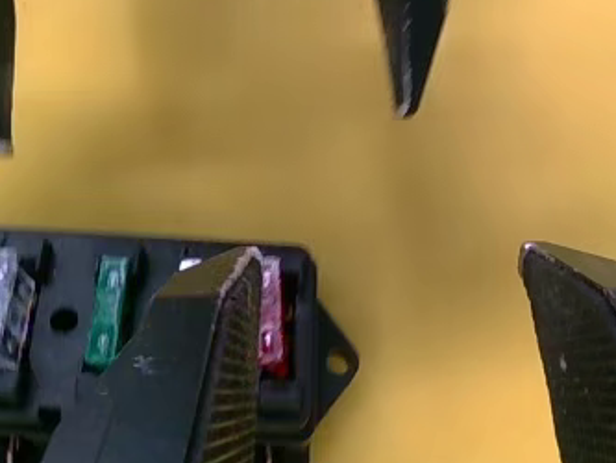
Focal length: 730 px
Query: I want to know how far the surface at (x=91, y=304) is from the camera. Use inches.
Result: It's roughly 5.4 inches from the lens.
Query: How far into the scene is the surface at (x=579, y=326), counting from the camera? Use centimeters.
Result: 8.1 centimeters.
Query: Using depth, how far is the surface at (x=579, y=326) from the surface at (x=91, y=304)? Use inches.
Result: That's roughly 3.6 inches.
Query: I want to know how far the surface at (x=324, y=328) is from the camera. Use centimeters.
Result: About 15.5 centimeters from the camera.
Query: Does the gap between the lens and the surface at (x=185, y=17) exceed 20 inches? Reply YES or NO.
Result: NO.
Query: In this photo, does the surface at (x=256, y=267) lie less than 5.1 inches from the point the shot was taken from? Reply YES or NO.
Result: YES.
